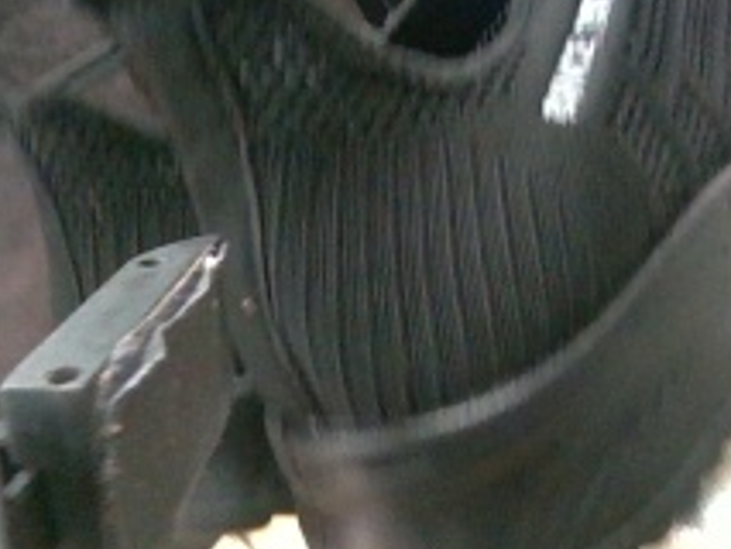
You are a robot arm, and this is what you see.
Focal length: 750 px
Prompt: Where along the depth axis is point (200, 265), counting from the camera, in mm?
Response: 96

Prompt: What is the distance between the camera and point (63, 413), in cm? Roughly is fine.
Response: 7

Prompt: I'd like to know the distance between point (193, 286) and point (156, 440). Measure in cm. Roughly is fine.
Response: 2

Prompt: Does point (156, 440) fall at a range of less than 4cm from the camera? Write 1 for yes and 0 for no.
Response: 0

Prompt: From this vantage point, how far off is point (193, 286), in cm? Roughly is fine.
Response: 9

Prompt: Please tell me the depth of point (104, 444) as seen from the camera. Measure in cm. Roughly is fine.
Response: 7

